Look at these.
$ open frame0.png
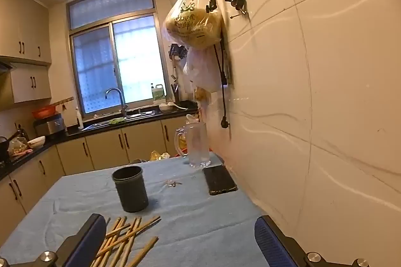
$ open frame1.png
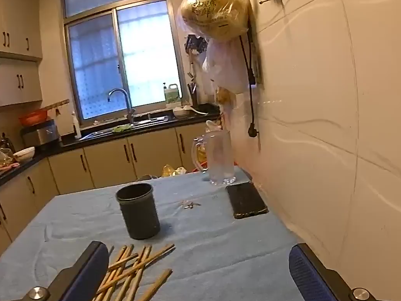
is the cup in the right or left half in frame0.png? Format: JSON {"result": "left"}
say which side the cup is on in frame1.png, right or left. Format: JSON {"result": "left"}
